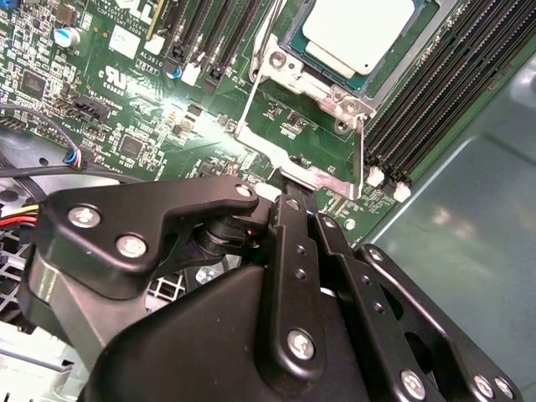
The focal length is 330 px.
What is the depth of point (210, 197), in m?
0.10
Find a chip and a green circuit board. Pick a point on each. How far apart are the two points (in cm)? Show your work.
Chip: at (34, 84), depth ≈ 17.8 cm
Green circuit board: at (110, 69), depth ≈ 17.5 cm
Offset in the image plane ≈ 4.3 cm
Depth offset = 17.8 - 17.5 = 0.3 cm
Straight-line distance = √(offset in the image plane² + depth offset²) = √(4.3² + 0.3²) = 4.3 cm
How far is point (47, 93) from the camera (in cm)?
18.1
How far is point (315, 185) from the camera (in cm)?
16.5
